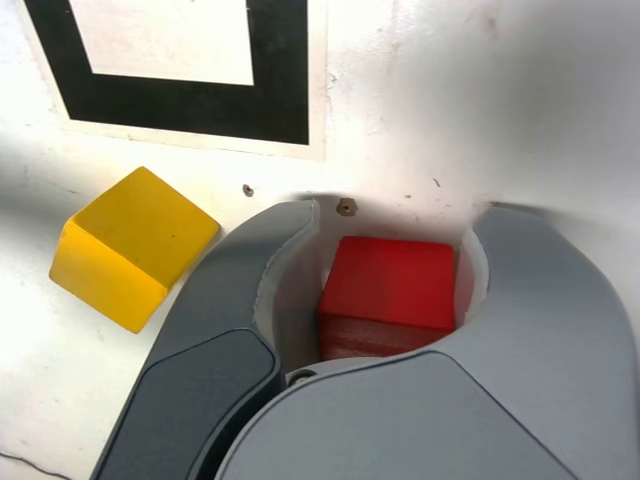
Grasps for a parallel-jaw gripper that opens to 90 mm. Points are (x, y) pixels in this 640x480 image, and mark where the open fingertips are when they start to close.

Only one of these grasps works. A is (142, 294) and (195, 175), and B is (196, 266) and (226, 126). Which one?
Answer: A

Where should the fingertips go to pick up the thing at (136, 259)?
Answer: [[86, 188], [214, 280]]

